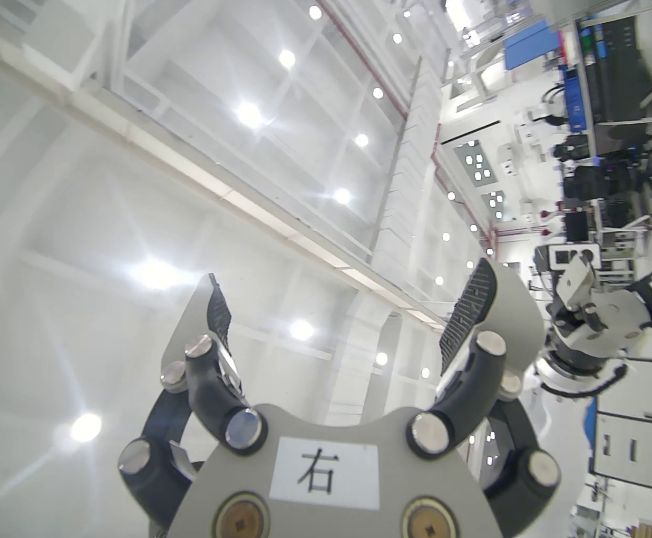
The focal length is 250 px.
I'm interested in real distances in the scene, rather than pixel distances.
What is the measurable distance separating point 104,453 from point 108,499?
2.555 ft

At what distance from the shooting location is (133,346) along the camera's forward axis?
380.8 cm

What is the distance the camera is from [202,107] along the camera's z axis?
439.2 centimetres

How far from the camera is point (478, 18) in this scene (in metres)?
2.362

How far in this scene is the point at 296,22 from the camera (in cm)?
561.8

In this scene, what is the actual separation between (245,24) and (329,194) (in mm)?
4041

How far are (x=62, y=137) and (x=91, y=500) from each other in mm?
5496

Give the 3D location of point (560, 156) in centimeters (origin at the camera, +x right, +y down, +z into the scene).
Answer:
(337.1, -161.5, 332.3)

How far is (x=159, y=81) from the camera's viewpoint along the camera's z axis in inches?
158.02

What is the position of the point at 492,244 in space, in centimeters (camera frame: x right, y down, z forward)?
(554.8, -83.1, 818.3)

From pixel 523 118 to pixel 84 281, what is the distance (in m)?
6.737

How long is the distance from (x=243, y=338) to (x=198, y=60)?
525.4 cm

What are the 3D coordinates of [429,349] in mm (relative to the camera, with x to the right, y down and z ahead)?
(2557, 1931, 6159)

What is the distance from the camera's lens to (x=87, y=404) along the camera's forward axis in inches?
134.75

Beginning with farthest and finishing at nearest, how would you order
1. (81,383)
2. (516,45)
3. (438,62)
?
(516,45)
(81,383)
(438,62)

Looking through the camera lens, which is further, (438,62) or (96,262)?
(96,262)

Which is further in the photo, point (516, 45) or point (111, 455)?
point (516, 45)

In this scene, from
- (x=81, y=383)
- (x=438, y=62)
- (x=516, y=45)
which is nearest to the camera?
(x=438, y=62)

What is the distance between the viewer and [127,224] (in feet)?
12.581

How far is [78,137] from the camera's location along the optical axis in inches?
133.83

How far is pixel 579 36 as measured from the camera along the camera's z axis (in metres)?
1.614

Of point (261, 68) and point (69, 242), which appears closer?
point (69, 242)

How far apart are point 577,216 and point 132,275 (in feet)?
23.942
